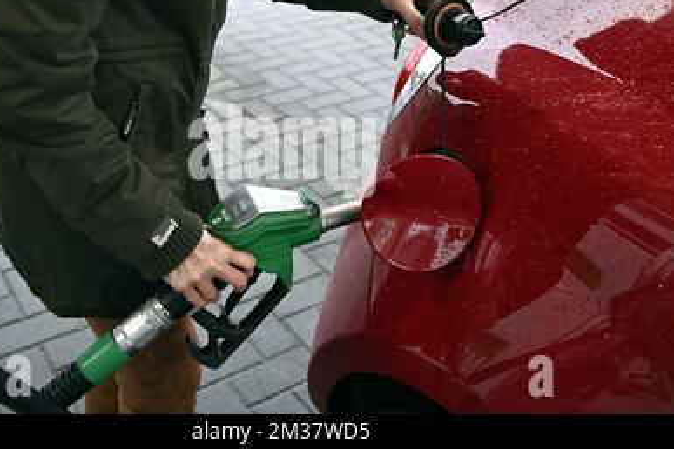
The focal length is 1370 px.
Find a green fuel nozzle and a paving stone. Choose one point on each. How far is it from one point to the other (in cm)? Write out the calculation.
Green fuel nozzle: pixel (223, 333), depth ≈ 174.9 cm
Paving stone: pixel (28, 333), depth ≈ 262.6 cm
Difference in the image plane ≈ 42.3 cm
Depth difference = 262.6 - 174.9 = 87.7 cm
Straight-line distance = sqrt(difference in the image plane^2 + depth difference^2) = sqrt(42.3^2 + 87.7^2) = 97.4 cm
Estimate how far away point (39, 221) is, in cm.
173.6
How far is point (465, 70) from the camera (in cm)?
175.8
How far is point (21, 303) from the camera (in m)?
2.719
